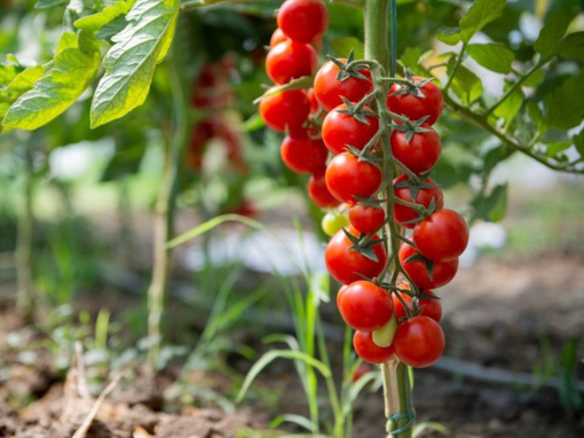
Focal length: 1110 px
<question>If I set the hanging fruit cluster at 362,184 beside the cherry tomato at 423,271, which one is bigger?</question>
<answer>Looks like the hanging fruit cluster.</answer>
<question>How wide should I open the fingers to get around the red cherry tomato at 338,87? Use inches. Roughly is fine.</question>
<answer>My estimate is 1 inch.</answer>
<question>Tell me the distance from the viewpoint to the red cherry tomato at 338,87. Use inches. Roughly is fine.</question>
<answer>About 22 inches.</answer>
